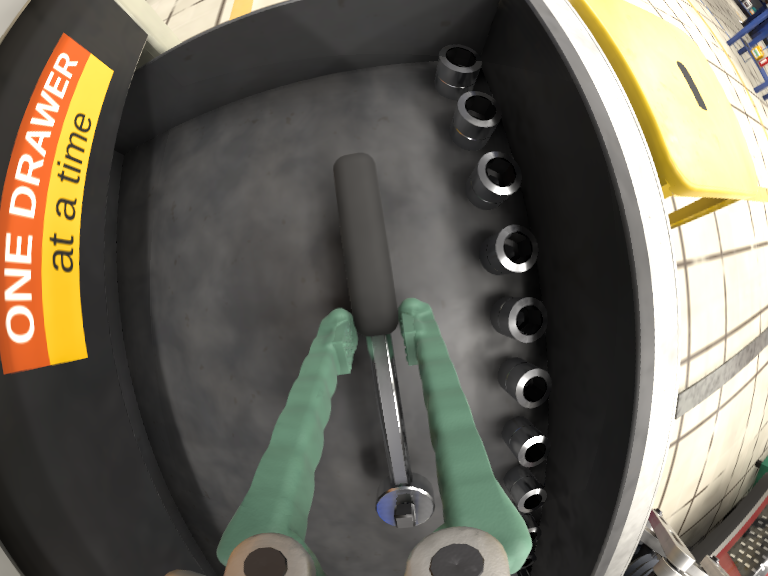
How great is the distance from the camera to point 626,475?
105mm

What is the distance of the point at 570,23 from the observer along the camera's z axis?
0.112m

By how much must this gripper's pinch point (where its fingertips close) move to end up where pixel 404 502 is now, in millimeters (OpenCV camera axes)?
(17, 118, -13)

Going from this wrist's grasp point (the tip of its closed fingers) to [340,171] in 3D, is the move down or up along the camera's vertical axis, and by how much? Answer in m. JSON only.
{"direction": "up", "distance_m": 0.089}

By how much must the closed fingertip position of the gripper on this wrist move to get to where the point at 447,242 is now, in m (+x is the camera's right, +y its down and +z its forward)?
(0.051, -0.055, 0.043)

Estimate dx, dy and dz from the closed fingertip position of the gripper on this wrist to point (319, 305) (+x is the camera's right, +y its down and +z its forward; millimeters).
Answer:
(-44, -9, 46)

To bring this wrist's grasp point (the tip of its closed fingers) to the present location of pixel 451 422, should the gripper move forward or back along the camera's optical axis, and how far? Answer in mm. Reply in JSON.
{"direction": "back", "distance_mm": 97}

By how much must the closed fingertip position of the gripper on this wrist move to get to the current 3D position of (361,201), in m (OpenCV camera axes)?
(-0.009, -0.070, -0.012)

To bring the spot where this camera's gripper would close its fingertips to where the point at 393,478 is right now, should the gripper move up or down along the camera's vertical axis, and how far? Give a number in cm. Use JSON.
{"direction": "down", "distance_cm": 10.0}

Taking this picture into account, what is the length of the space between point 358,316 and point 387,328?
0.017m

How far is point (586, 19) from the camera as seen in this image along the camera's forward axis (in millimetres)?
170

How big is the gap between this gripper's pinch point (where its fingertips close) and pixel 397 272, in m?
0.057

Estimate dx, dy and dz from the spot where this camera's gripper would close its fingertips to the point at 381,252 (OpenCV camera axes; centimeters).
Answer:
(0.2, -4.1, -1.1)

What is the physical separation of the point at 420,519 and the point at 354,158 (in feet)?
0.771

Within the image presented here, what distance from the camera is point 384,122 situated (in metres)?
0.218

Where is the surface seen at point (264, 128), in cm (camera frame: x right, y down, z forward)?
(-10.5, -14.0, 22.2)

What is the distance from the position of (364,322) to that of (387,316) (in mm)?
13

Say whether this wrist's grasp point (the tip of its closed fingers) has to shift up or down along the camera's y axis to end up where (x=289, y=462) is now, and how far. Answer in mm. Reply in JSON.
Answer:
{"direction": "down", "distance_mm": 25}

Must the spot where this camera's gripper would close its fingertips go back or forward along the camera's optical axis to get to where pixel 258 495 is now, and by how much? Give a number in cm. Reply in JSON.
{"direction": "back", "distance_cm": 11.7}

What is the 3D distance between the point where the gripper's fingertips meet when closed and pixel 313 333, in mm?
68
